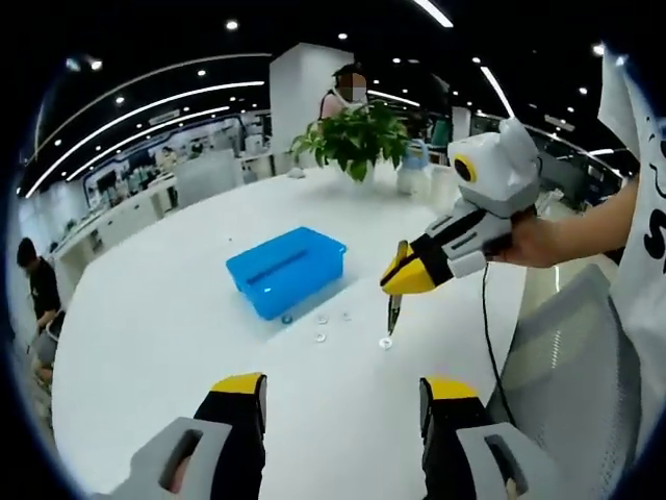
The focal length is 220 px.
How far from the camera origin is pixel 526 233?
149mm

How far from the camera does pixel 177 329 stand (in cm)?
26.8

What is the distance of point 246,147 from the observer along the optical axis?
2.63 m

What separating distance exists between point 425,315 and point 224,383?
27.6cm

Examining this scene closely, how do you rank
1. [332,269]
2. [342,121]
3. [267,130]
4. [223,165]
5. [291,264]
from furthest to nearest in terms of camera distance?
[267,130], [223,165], [342,121], [291,264], [332,269]

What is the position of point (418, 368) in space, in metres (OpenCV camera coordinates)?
(0.088, 0.118, 0.231)

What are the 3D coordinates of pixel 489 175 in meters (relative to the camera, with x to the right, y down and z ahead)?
(0.113, -0.072, 0.133)

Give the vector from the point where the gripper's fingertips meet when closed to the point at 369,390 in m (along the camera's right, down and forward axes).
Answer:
(0.024, 0.074, 0.097)

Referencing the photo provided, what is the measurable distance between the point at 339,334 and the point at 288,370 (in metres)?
0.08

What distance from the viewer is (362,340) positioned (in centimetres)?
26.9

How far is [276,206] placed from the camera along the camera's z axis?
66.0 centimetres

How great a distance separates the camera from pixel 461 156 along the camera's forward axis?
0.479 ft

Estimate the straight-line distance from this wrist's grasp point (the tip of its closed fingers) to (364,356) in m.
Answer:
0.14

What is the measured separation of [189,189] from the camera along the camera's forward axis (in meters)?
1.11

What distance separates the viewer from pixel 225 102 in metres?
3.33

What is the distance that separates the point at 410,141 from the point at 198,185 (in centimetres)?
129.3

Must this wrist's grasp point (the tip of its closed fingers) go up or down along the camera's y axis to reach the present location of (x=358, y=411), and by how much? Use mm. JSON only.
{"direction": "down", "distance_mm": 90}

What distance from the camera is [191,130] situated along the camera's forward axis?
323.5 cm

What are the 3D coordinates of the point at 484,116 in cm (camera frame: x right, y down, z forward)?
(335.4, -364.3, 351.6)

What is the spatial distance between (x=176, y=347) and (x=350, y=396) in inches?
10.23

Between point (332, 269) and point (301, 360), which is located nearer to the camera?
point (301, 360)

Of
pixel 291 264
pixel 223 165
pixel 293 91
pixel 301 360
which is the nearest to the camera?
pixel 301 360

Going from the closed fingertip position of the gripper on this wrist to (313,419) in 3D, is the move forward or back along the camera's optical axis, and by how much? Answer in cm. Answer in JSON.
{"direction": "forward", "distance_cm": 7.0}

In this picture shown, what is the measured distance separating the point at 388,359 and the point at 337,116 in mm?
679

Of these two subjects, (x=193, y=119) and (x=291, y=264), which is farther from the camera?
(x=193, y=119)

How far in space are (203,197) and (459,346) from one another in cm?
153.1

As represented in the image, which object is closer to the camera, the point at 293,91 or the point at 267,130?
the point at 293,91
